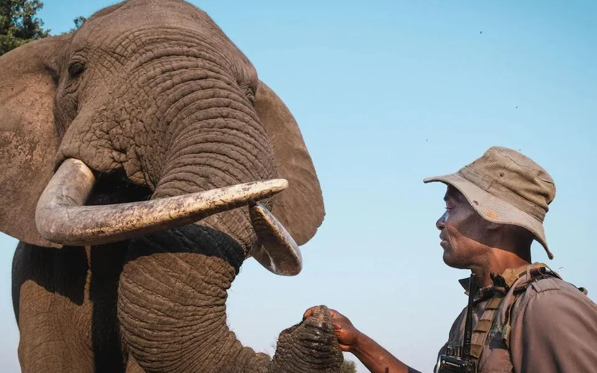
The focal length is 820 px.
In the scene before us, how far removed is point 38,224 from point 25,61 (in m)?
2.55

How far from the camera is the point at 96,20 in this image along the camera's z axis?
608 centimetres

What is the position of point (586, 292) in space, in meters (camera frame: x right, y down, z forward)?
(1.05, 0.39, 3.01)

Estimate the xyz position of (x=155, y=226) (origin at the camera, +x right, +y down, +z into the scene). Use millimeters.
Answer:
(-657, 183, 3754)

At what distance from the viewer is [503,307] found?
114 inches

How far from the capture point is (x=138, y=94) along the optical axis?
5.19 m

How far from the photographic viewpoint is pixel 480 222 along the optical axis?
3174 mm

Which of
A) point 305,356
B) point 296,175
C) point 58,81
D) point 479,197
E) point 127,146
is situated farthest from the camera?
point 296,175

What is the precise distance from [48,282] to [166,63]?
1.91 m

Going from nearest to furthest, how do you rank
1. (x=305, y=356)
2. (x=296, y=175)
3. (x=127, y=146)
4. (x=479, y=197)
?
(x=479, y=197), (x=305, y=356), (x=127, y=146), (x=296, y=175)

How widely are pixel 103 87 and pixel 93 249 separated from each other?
1.15 metres

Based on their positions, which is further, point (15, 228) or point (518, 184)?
point (15, 228)

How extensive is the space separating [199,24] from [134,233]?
2485 millimetres

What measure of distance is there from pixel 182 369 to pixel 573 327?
2155 mm

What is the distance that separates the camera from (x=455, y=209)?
10.8 ft

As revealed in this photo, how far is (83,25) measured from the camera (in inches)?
244

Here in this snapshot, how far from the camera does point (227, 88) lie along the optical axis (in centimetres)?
514

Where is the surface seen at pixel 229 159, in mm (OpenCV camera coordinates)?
(-388, -153, 4585)

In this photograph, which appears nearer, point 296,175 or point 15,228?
point 15,228

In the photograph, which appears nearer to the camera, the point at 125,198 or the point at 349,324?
the point at 349,324

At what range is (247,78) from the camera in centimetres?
602

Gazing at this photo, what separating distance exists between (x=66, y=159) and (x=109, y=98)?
0.48m

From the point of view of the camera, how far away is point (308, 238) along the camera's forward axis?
292 inches
